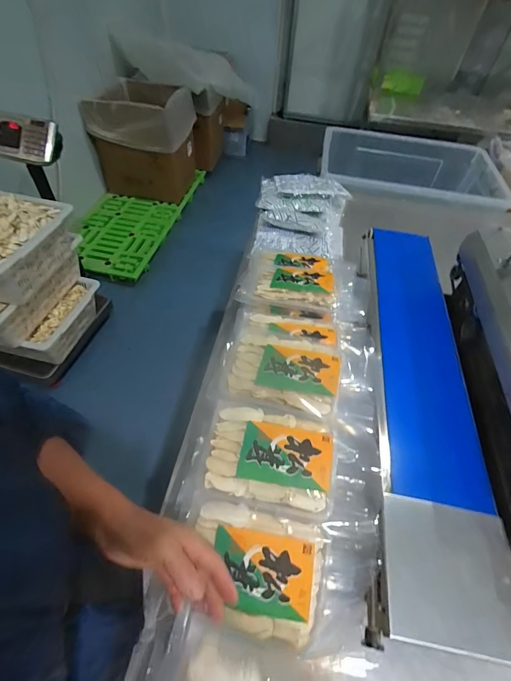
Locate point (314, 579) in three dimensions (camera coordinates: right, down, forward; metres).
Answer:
(0.070, 0.283, 0.396)

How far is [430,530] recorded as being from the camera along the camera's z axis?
43.5cm

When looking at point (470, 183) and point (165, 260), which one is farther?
point (165, 260)

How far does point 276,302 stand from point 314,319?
0.08 metres

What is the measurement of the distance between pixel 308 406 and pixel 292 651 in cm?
27.8

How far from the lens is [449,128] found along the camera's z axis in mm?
2201

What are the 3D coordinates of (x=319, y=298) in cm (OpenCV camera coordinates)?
(12.4, -8.1, 64.8)

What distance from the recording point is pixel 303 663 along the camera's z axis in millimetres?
365

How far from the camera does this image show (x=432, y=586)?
0.41m

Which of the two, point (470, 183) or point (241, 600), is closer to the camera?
point (241, 600)

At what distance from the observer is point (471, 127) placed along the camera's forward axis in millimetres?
2202

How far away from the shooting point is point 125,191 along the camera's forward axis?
2276 millimetres

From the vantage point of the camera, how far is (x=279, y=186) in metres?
1.10

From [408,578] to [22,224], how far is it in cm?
128.5

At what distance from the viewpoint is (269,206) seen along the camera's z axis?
1.05 metres

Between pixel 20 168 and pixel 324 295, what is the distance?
1.30 meters

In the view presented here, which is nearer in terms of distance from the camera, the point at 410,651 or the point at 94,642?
the point at 94,642

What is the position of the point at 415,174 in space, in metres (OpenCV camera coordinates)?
(0.773, -0.799, 1.613)

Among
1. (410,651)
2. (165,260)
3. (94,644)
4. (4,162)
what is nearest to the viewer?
(94,644)

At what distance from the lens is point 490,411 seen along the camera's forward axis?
531mm

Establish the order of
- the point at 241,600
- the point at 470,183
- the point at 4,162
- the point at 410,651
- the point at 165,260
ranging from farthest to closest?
the point at 165,260, the point at 470,183, the point at 4,162, the point at 410,651, the point at 241,600

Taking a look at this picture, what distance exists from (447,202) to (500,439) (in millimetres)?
1022

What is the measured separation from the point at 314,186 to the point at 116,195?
1609mm
